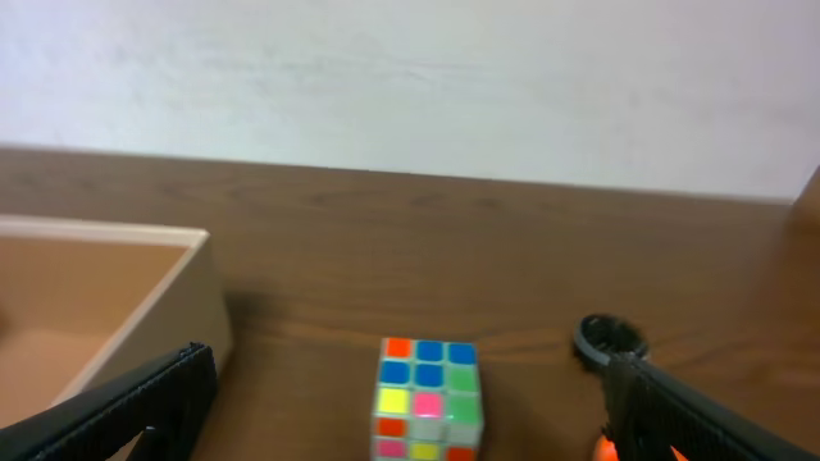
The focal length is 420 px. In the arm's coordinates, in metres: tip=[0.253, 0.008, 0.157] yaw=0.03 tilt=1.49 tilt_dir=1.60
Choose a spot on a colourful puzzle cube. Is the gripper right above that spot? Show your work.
Colourful puzzle cube: at (428, 421)
Going straight down, the gripper lands: below the picture
Error right in the picture: about 0.011 m
Error up in the picture: about 0.071 m
Picture right, in the arm's axes = (cos(yaw), sin(yaw)) = (cos(0.03), sin(0.03)) = (1.000, 0.030)
Picture up, in the arm's axes = (-sin(yaw), cos(yaw)) = (-0.030, 1.000)
Move = error right * picture right + error up * picture up = 0.011 * (1.000, 0.030) + 0.071 * (-0.030, 1.000) = (0.009, 0.071) m
Target = tip + move = (0.253, 0.008) + (0.009, 0.071) = (0.262, 0.079) m
Distance to move = sqrt(0.009^2 + 0.071^2) = 0.072 m
Lined up (within 0.02 m)? 0.072 >= 0.02, so no
